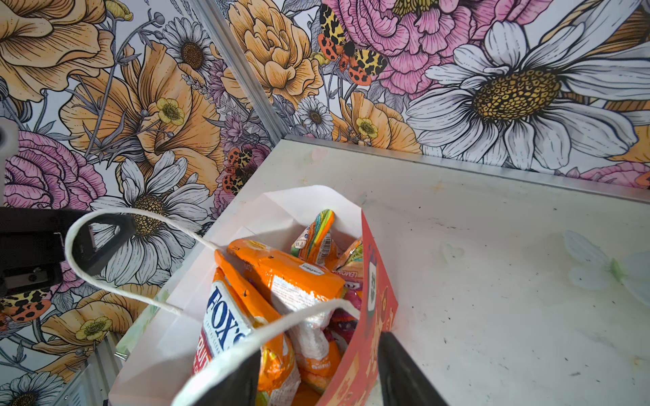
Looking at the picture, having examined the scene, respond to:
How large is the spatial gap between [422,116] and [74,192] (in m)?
0.739

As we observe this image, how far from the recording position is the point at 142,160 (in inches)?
21.62

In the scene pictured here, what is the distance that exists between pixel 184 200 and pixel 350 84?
1.739 feet

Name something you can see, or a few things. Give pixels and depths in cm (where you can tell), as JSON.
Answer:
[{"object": "white string handles", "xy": [105, 228]}, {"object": "glossy plastic snack packets", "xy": [302, 281], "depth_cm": 17.4}]

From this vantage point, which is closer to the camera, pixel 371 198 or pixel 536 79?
pixel 536 79

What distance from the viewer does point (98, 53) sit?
0.449 m

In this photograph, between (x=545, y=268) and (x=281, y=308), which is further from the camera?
(x=545, y=268)

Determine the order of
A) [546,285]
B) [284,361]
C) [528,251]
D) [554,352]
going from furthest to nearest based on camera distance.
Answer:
1. [528,251]
2. [546,285]
3. [554,352]
4. [284,361]

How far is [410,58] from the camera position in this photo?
15.54 inches

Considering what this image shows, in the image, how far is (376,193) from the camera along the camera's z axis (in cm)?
51.0

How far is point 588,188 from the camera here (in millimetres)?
373

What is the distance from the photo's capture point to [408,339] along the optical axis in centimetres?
34.4

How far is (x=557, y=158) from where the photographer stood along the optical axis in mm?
385

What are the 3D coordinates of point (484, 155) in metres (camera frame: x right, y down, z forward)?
(0.334, -0.113, 0.457)

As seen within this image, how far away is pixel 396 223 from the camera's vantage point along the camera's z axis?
1.491 ft

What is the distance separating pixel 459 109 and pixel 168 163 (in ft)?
2.220

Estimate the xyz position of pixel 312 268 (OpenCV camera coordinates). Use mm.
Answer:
(-5, 41, 185)

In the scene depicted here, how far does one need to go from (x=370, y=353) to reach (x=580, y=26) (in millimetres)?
415
